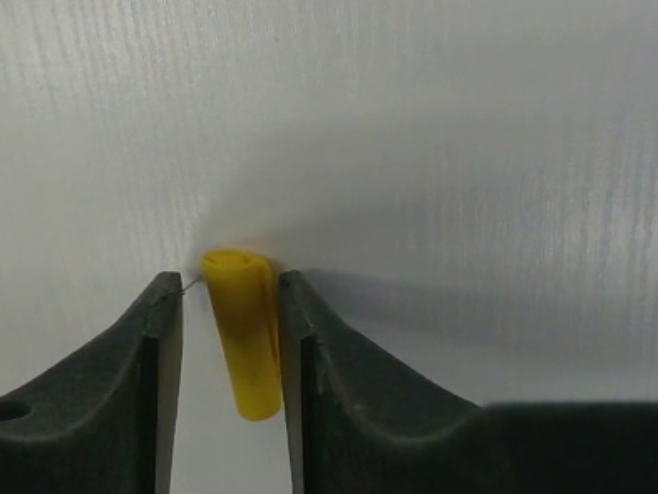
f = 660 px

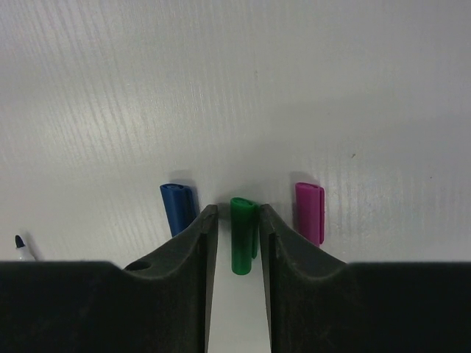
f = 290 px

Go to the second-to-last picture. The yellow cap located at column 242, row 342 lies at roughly 0.148 metres from the camera.
